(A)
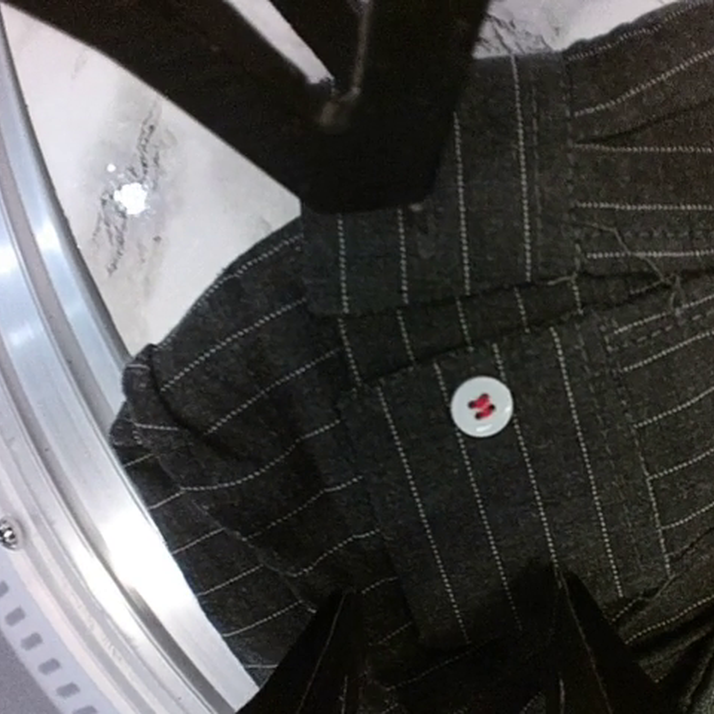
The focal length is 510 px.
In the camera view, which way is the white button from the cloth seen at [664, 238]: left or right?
Left
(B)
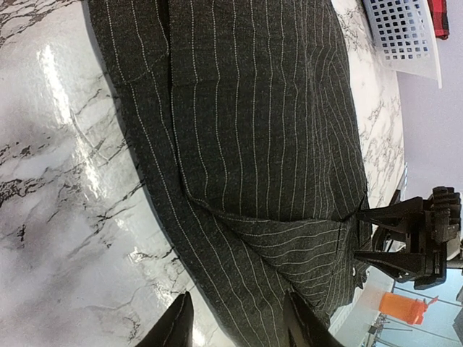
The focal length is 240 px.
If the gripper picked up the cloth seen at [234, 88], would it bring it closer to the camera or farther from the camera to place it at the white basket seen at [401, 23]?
Farther
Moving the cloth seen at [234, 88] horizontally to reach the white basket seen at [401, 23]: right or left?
Right
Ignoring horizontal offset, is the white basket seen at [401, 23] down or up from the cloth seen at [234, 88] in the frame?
Up
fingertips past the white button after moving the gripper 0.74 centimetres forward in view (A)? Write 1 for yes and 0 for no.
0
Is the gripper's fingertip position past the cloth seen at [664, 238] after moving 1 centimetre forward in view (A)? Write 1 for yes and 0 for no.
0
